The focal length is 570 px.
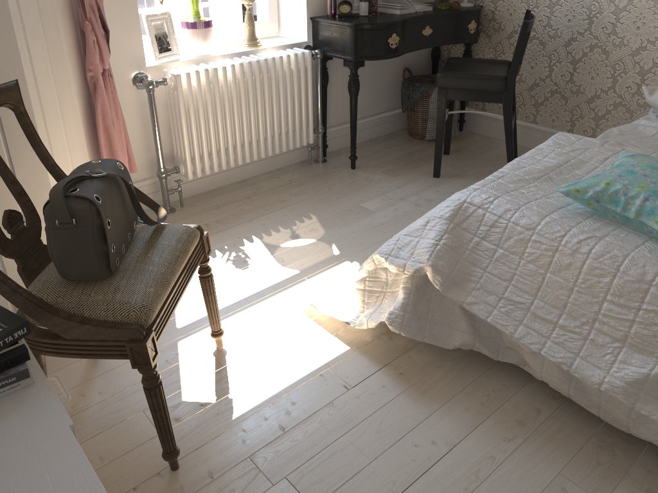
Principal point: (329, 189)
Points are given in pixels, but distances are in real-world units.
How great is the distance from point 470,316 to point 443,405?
10.7 inches

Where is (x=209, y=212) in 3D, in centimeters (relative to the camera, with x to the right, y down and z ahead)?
(-58, 11, 278)

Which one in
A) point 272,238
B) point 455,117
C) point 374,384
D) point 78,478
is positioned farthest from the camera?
point 455,117

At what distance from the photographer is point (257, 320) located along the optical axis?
2006 millimetres

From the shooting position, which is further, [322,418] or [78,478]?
[322,418]

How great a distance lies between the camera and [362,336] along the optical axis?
6.29 feet

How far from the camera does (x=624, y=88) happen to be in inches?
119

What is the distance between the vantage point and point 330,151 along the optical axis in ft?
11.6

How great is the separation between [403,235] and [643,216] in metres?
0.68

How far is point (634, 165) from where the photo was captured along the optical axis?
1607 millimetres

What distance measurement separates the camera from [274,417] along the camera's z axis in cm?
160

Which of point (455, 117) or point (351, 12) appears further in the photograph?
point (455, 117)

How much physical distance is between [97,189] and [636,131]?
2081 mm

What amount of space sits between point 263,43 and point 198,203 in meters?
0.95

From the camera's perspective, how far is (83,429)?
1571mm

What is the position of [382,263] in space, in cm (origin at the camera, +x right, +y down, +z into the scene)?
(17, 24, 186)

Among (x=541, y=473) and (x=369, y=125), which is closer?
(x=541, y=473)

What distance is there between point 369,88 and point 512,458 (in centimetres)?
253

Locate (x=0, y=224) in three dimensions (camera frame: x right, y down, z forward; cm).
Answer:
(-103, 11, 178)

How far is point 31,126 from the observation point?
157cm

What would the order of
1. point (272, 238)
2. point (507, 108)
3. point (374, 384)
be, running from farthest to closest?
point (507, 108)
point (272, 238)
point (374, 384)

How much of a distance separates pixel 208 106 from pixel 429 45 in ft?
4.50

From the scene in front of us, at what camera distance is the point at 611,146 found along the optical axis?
2.02 meters
